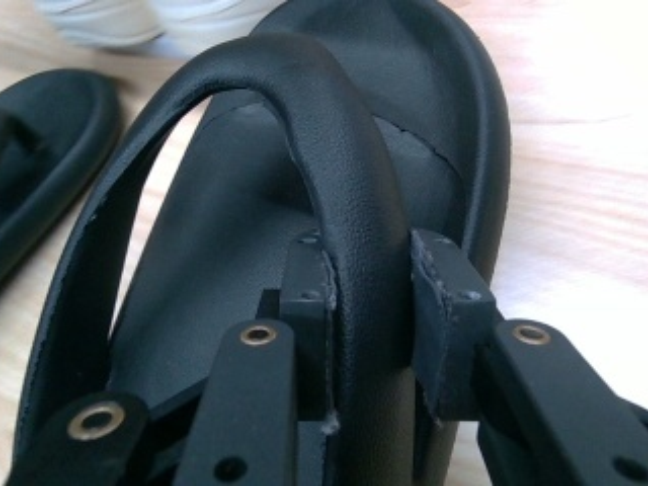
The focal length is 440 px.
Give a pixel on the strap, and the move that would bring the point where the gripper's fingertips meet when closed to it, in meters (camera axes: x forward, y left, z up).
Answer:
(331, 130), offset (-0.021, 0.010, 0.030)

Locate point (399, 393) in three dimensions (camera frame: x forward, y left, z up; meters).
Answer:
(0.085, -0.015, -0.029)

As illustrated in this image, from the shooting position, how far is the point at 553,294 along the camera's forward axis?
0.16 m

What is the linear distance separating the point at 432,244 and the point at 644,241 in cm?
11.9

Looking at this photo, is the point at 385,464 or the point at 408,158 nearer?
the point at 385,464

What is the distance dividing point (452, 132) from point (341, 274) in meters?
0.09

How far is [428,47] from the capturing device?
168mm

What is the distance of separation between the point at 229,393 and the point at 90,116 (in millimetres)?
242

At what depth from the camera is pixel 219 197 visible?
180 millimetres

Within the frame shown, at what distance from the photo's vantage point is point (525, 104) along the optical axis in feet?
0.65

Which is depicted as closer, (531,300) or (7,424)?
(531,300)

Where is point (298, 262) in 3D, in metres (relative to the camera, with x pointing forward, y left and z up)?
(0.085, 0.005, -0.004)

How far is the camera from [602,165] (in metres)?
0.17

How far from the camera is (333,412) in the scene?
0.263 ft

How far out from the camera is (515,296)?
0.16 m

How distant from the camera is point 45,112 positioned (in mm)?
258

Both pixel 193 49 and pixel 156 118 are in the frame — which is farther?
pixel 193 49
